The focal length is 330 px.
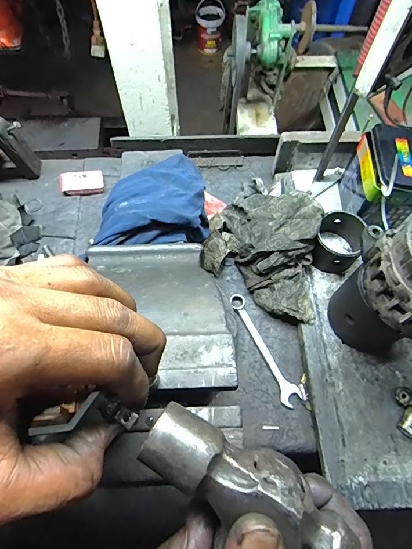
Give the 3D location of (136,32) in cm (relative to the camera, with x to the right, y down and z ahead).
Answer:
(-13.1, -45.2, 60.9)

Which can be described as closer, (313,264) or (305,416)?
(305,416)

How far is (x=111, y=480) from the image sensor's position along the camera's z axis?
237mm

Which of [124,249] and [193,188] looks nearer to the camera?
[124,249]

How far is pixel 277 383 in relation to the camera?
0.53 meters

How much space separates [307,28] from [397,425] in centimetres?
85.1

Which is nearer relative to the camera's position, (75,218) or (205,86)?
(75,218)

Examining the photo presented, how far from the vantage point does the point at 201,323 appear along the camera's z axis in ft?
0.97

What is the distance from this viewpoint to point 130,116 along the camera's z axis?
77.5cm

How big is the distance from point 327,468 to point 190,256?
1.177ft

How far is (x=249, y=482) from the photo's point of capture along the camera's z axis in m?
0.14

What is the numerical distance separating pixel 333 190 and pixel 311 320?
290 millimetres

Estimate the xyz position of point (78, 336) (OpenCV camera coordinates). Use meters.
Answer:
(-0.051, 0.025, 0.131)

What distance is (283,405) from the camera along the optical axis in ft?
1.69

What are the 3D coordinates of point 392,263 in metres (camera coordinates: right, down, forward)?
(0.196, -0.012, 0.342)

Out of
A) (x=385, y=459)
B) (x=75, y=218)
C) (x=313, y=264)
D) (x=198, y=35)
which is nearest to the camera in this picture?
(x=385, y=459)

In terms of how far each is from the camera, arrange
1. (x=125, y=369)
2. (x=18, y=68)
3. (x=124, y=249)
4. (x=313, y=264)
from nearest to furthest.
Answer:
(x=125, y=369), (x=124, y=249), (x=313, y=264), (x=18, y=68)

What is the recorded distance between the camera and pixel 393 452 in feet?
1.52

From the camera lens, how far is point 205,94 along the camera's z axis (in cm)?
237.6

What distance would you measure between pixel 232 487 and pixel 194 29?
2.80 m

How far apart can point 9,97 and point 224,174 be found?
1.06m

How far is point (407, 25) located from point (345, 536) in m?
0.46

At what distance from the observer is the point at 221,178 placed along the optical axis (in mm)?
716
